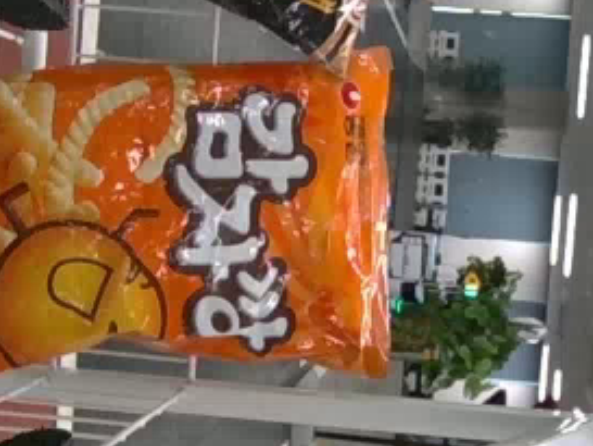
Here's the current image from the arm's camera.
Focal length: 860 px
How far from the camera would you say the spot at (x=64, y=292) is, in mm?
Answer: 388
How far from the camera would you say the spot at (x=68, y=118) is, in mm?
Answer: 386
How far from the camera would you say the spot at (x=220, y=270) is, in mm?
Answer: 405
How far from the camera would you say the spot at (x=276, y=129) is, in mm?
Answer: 408
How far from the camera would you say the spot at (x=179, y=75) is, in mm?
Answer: 408
